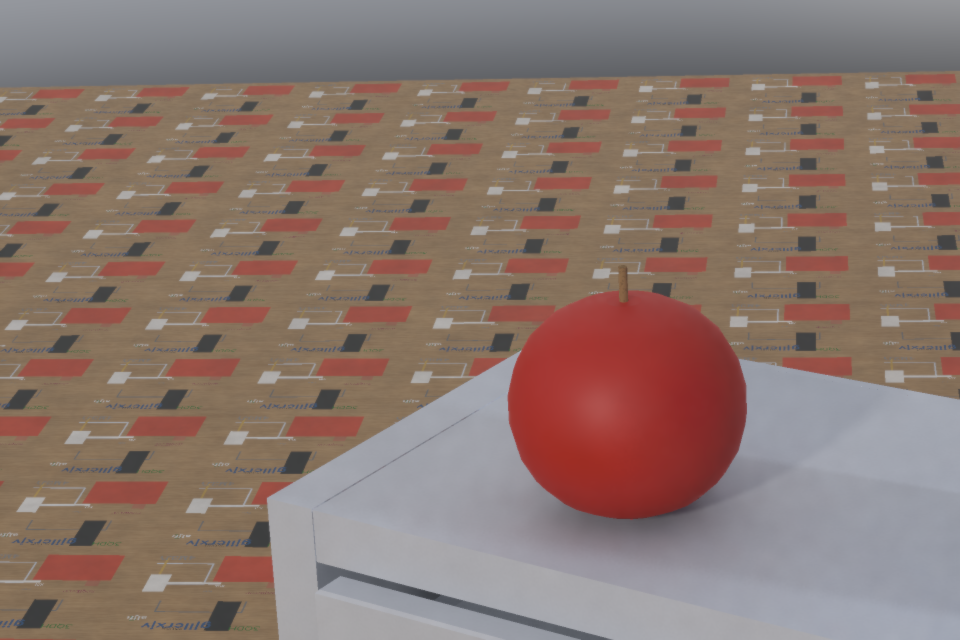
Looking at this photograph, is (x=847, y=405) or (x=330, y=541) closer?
(x=330, y=541)

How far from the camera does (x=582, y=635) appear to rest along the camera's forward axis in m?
0.842

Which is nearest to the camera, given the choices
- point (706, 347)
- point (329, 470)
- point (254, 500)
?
point (706, 347)

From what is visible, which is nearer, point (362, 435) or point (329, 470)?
point (329, 470)

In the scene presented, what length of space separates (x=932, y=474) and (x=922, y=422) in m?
0.039

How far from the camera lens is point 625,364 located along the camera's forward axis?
0.686m

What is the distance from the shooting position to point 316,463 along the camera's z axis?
11.268 ft

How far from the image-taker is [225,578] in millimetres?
3112

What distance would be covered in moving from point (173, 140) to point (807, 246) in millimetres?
1420

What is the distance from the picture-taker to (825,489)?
2.398ft

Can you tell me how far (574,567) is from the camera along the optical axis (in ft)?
2.267

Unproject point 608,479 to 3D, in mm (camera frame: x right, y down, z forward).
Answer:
(35, 44, 691)

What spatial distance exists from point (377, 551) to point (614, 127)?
422.4 centimetres

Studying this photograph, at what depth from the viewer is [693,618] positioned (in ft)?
2.191

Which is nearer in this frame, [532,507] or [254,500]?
[532,507]

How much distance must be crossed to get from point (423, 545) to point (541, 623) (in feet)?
0.376

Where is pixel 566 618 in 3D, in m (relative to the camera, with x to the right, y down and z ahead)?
(0.024, 0.082, 0.693)

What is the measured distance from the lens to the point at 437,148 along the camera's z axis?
4843mm

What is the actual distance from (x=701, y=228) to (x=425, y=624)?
362.5 cm

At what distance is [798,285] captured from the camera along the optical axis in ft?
13.153

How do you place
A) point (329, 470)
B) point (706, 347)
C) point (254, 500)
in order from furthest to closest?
point (254, 500)
point (329, 470)
point (706, 347)

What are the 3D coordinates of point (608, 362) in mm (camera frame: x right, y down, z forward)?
(35, 12, 687)

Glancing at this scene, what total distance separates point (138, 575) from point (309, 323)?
89.6cm
